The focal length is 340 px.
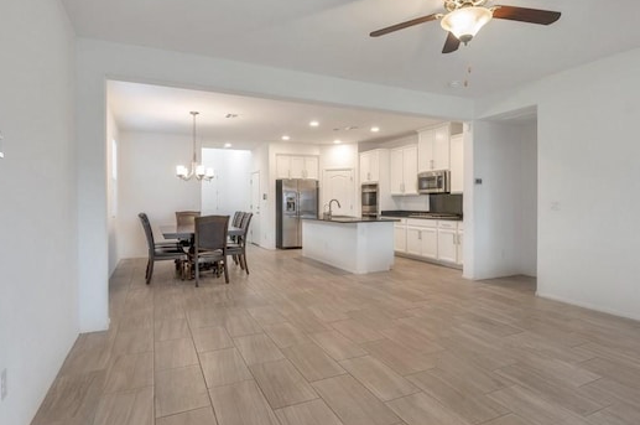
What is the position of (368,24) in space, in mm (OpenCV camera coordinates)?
(410, -1598, 2859)

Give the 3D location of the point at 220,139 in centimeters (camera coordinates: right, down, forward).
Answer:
(-232, -173, 802)

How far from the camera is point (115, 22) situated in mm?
2867

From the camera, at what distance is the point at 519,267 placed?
5.65 m

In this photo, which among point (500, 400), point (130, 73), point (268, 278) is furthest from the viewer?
point (268, 278)

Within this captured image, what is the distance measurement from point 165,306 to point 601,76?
5495 millimetres

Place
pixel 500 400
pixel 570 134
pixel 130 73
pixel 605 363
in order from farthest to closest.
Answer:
pixel 570 134 > pixel 130 73 > pixel 605 363 > pixel 500 400

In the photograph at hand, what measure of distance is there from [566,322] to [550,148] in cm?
211

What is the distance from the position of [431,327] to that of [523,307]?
1.36 m

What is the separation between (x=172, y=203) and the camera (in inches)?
298

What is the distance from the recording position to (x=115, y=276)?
18.0ft

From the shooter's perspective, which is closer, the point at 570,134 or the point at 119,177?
the point at 570,134

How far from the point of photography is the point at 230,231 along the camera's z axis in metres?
5.43

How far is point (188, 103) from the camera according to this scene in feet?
16.4

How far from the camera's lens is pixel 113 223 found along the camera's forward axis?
236 inches

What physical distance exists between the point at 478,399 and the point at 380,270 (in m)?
3.74

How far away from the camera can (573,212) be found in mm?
3996

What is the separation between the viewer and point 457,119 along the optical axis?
510 cm

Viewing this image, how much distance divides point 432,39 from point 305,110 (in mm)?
2633

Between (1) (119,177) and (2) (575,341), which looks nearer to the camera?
(2) (575,341)

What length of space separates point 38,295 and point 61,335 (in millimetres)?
673

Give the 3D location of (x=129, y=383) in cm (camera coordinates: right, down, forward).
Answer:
(-127, 114, 232)
